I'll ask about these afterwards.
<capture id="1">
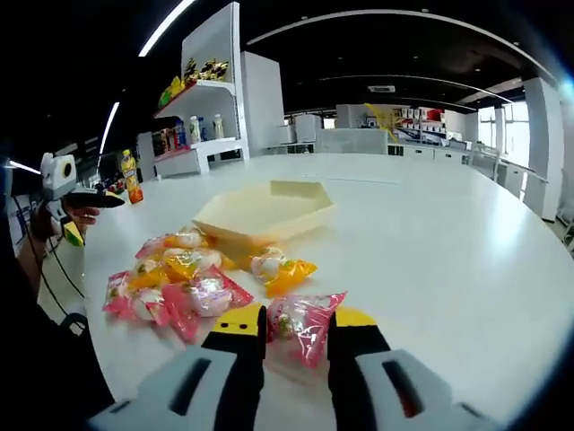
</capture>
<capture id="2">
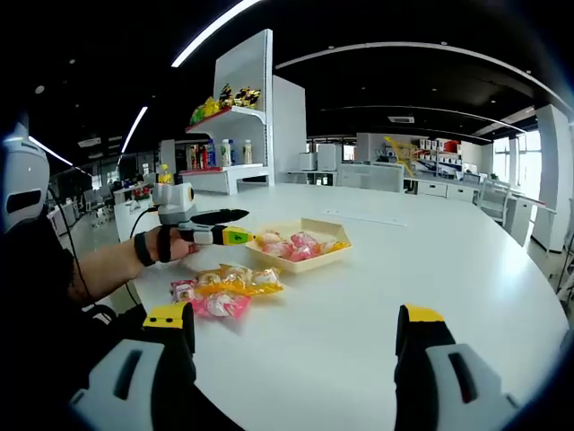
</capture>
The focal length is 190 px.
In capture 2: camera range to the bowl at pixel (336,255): 32 centimeters
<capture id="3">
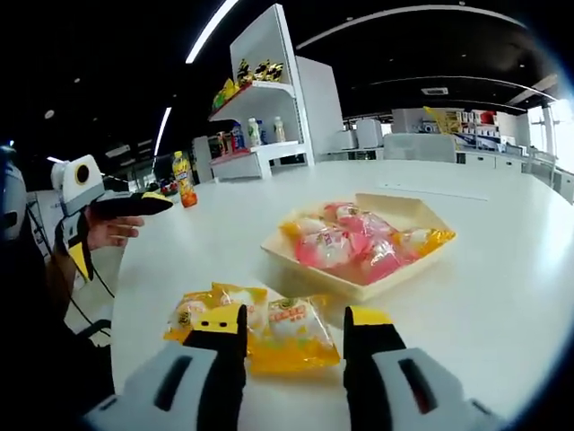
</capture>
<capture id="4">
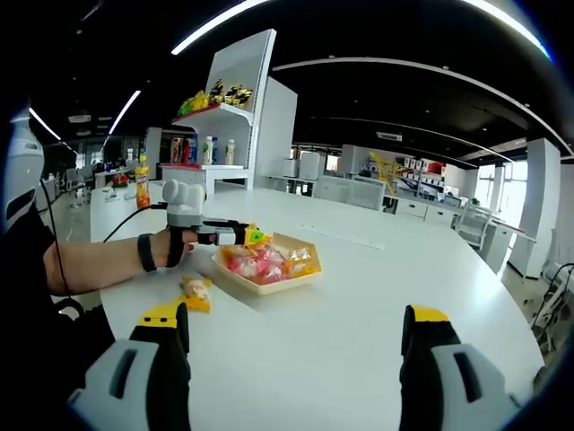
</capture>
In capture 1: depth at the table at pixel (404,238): 21 centimeters
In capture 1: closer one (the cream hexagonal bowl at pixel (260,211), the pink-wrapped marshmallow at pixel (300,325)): The pink-wrapped marshmallow
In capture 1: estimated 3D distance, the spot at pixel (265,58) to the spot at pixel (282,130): 169 centimeters
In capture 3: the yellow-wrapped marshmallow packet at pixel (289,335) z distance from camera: 10 centimeters
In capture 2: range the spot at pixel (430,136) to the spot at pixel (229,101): 718 centimeters
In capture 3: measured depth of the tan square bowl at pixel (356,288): 11 centimeters
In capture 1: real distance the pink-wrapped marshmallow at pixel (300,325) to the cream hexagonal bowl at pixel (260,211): 25 centimeters
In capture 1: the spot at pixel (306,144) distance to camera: 251 centimeters
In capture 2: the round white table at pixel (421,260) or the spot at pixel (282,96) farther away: The spot at pixel (282,96)
